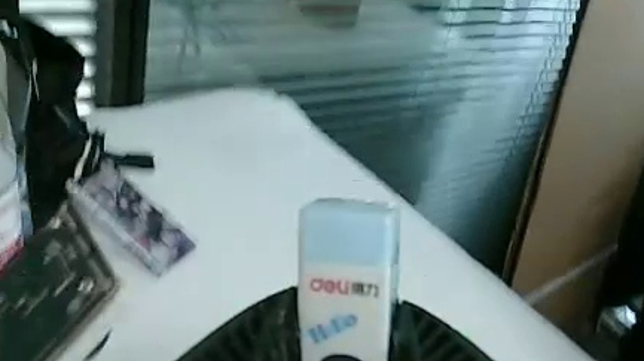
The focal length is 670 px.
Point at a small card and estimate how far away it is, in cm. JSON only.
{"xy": [130, 220], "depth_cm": 52.1}
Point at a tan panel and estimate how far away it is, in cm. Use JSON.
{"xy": [629, 101], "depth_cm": 121.3}
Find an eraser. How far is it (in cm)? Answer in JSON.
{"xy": [345, 250], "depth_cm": 12.5}
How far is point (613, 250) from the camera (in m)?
1.462
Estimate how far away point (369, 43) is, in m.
0.910
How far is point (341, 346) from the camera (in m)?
0.129
